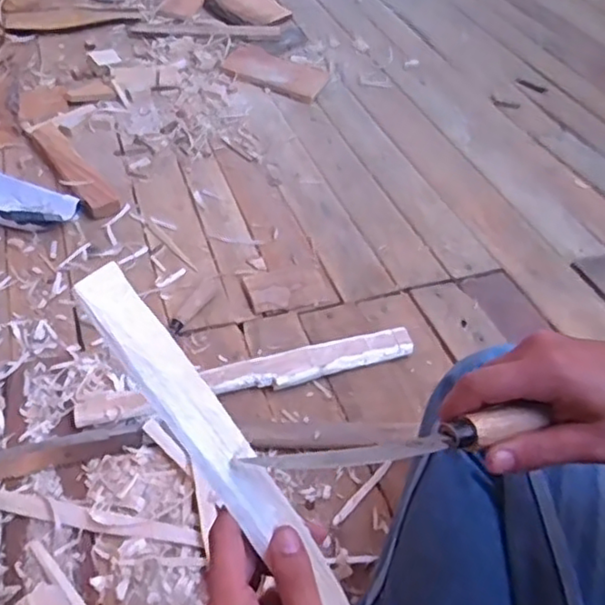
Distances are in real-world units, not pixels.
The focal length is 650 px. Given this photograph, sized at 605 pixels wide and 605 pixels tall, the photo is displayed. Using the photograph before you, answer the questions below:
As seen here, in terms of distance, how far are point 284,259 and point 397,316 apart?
19.4cm

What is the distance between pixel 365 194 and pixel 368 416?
0.466 m

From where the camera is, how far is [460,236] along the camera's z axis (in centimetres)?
110.9

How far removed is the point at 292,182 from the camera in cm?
115.9

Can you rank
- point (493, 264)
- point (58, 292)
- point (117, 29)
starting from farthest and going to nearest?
1. point (117, 29)
2. point (493, 264)
3. point (58, 292)

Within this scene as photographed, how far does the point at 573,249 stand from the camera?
1106 millimetres

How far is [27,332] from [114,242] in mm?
210

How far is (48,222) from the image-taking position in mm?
974

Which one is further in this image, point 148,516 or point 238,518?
point 148,516

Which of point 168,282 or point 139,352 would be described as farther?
point 168,282

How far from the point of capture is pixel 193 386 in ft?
1.121

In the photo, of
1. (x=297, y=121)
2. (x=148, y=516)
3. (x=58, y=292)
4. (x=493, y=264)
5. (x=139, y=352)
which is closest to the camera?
(x=139, y=352)

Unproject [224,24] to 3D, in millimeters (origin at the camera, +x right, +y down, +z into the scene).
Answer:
(-194, -693, 1541)

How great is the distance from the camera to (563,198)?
47.17 inches

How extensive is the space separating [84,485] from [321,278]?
45.0 centimetres

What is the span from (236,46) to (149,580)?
116.0 centimetres

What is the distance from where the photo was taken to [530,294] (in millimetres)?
1023

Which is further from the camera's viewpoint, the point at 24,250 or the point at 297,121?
the point at 297,121

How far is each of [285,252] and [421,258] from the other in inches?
8.54

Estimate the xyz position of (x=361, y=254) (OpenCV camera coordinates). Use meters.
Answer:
(0.091, -0.078, 1.030)

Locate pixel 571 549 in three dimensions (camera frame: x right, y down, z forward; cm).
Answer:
(20.6, 18.8, 53.6)

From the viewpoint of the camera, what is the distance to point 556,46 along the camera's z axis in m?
1.657

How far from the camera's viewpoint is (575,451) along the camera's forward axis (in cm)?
36.0
